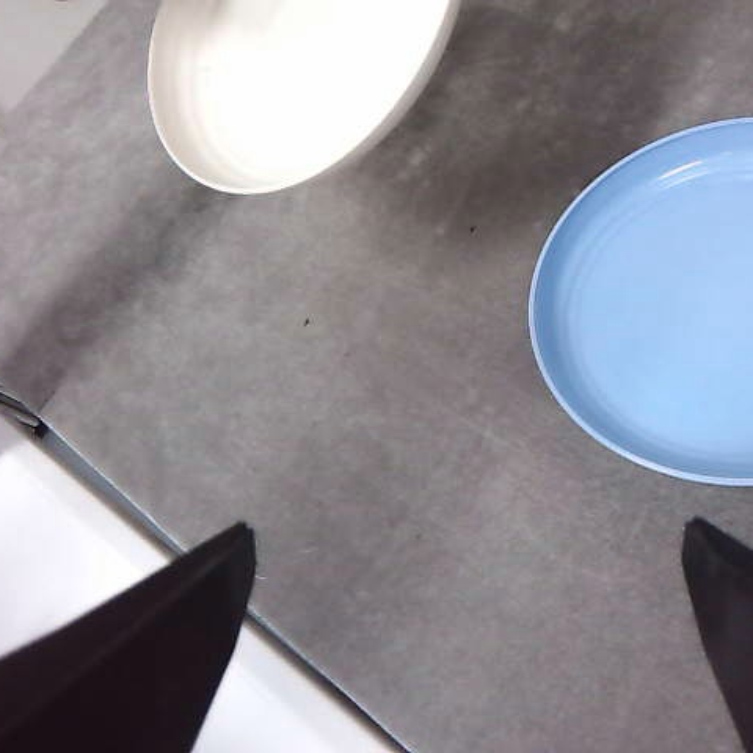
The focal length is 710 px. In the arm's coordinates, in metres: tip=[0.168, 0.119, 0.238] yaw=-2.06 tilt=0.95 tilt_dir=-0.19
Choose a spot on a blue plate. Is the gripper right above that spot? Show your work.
Blue plate: pixel (744, 294)
Where the gripper would land: (665, 686)
Gap right in the image: about 0.063 m
Gap up in the image: about 0.177 m
Image right, in the arm's axes = (cos(yaw), sin(yaw)) = (cos(-2.06), sin(-2.06)) = (-0.470, -0.883)
Image up, in the arm's axes = (-sin(yaw), cos(yaw)) = (0.883, -0.470)
Move = gap right * image right + gap up * image up = 0.063 * (-0.470, -0.883) + 0.177 * (0.883, -0.470) = (0.127, -0.139) m
Goal = tip + move = (0.168, 0.119) + (0.127, -0.139) = (0.295, -0.020) m
Distance to move = sqrt(0.127^2 + (-0.139)^2) = 0.188 m
Lined up (within 0.02 m)? 0.188 >= 0.02, so no
